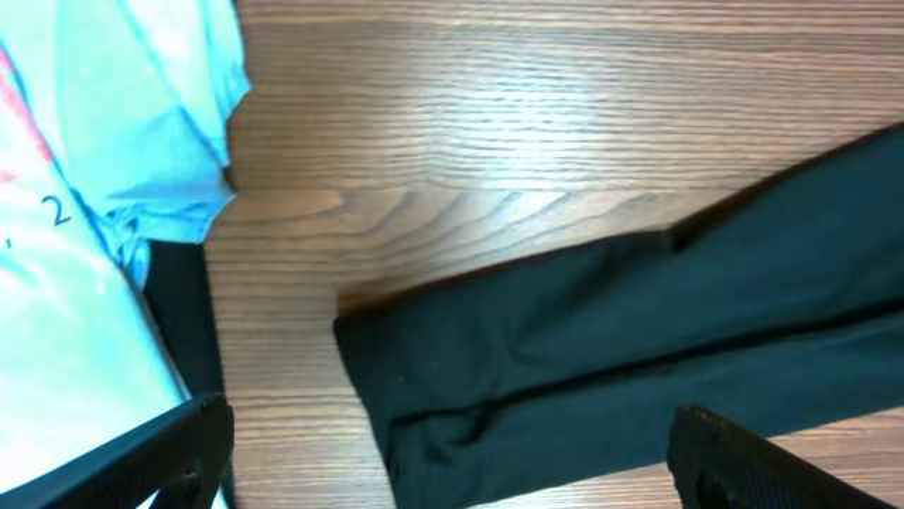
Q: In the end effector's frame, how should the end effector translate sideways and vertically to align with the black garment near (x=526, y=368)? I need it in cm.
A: Right: 4.7 cm, down: 12.2 cm
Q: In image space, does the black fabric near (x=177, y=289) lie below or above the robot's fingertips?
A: Above
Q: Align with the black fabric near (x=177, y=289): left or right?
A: Left
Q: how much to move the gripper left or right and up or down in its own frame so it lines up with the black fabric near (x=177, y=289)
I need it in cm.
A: Left: 15.5 cm, down: 5.8 cm
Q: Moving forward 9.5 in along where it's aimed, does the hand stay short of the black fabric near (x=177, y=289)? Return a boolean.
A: False
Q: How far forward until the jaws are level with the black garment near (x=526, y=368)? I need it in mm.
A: 162 mm
